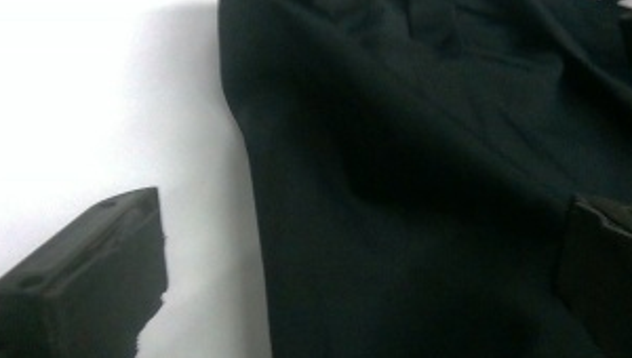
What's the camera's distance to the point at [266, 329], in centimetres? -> Its depth is about 10.6 centimetres.
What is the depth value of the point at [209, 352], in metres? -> It's roughly 0.106 metres from the lens.
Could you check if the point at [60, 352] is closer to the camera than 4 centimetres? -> no
